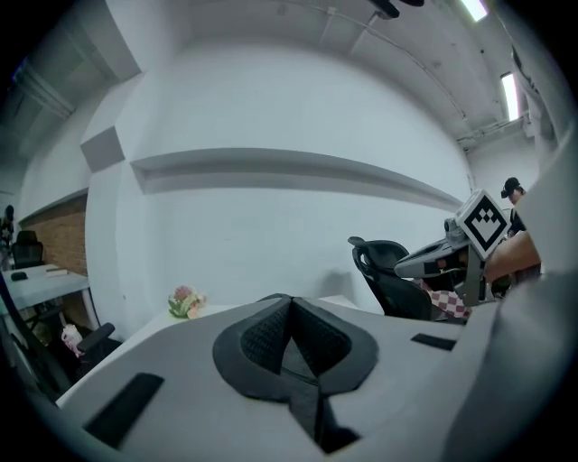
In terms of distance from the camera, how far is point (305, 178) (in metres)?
0.806

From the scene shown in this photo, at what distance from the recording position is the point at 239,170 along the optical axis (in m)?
0.721

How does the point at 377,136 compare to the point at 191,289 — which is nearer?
the point at 191,289

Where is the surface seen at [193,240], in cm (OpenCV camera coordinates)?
(-53.0, 5.6, 66.0)

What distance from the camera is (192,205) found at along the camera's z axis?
2.171ft

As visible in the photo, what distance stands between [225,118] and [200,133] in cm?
15.2

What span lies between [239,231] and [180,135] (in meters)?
0.614

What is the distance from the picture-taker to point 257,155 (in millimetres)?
655

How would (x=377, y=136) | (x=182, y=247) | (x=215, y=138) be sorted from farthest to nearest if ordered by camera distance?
(x=377, y=136)
(x=182, y=247)
(x=215, y=138)

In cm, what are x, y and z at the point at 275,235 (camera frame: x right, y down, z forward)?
(-7.9, 3.2, 75.7)

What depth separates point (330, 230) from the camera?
83.0 cm

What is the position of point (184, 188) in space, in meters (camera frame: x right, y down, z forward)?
(-0.604, -0.243, 0.651)

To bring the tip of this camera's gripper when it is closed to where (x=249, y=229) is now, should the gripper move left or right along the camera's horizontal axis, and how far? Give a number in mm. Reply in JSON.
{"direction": "left", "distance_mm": 228}

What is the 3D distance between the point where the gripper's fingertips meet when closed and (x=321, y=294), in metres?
0.802

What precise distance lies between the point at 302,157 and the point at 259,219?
42.0 centimetres

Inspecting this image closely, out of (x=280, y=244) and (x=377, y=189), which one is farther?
(x=377, y=189)

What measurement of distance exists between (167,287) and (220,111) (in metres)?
1.046

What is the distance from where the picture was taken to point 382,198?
941 mm

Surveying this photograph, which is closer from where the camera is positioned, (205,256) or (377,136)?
(205,256)

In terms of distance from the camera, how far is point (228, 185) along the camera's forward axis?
0.707m

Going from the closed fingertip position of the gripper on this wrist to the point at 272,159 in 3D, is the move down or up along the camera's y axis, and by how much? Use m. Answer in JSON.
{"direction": "up", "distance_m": 0.448}

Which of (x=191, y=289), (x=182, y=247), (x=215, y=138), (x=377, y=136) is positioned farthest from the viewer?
(x=377, y=136)

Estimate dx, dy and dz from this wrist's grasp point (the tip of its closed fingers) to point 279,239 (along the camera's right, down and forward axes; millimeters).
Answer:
(-67, -1, 650)

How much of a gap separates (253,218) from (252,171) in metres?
0.275

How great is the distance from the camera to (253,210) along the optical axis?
734 mm

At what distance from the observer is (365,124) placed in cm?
75.2

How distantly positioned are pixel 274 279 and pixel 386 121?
150.8 cm
